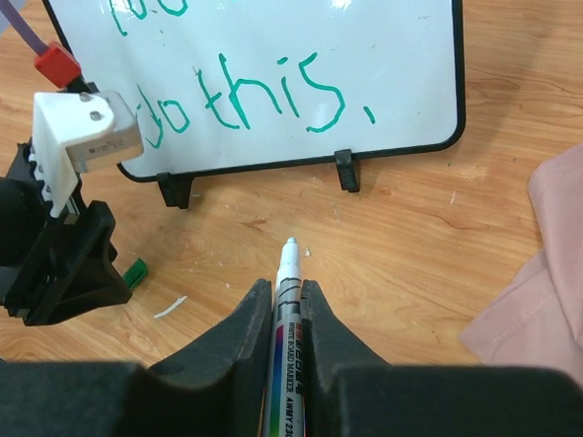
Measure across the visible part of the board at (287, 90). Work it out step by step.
Real size ~ 26.8 cm
Edge pixels: (114, 90), (463, 90)
Size in pixels = 463 - 114 = 349 px
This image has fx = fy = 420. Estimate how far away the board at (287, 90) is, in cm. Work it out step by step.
Distance from the camera = focal length * real size / size in pixels = 420 * 26.8 / 349 = 32.3 cm
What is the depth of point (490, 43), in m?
0.356
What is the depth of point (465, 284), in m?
0.286
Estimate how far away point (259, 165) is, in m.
0.349
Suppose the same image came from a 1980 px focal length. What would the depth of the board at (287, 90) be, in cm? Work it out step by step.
Distance from the camera = focal length * real size / size in pixels = 1980 * 26.8 / 349 = 152.0 cm
